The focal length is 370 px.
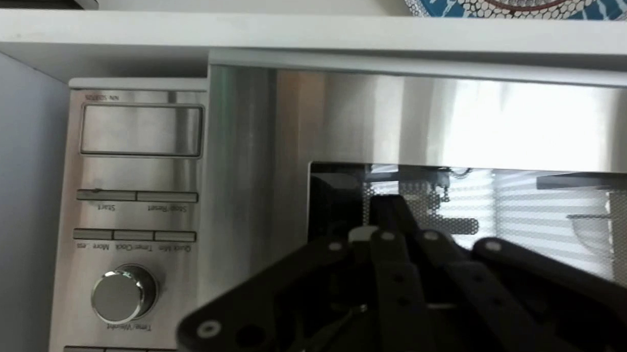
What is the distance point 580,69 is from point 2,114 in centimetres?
33.5

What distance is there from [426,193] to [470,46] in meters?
0.083

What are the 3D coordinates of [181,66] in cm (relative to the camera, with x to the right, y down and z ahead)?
(-7.9, -6.6, 22.5)

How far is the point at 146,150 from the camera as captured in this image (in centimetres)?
21.2

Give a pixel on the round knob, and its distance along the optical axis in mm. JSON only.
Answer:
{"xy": [122, 296], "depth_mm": 194}

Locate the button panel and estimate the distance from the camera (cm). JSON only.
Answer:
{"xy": [133, 216], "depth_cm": 20.9}

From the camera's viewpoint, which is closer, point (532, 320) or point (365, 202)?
point (532, 320)

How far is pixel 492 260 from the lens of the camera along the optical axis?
113 mm

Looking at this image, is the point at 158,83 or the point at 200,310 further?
the point at 158,83

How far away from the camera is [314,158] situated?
201 millimetres

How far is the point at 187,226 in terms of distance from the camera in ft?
0.682

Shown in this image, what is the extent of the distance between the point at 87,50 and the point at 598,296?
254 mm

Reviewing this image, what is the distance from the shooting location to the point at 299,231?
19.9 centimetres

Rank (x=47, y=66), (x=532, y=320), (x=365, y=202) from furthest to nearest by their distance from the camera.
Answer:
(x=47, y=66), (x=365, y=202), (x=532, y=320)

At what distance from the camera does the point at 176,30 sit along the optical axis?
20.4cm

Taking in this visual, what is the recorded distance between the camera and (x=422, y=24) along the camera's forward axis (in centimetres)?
20.3

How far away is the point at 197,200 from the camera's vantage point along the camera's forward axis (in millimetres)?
209

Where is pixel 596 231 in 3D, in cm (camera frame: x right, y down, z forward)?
(15.1, 2.9, 19.8)

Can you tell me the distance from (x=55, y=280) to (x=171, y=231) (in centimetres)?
6.8
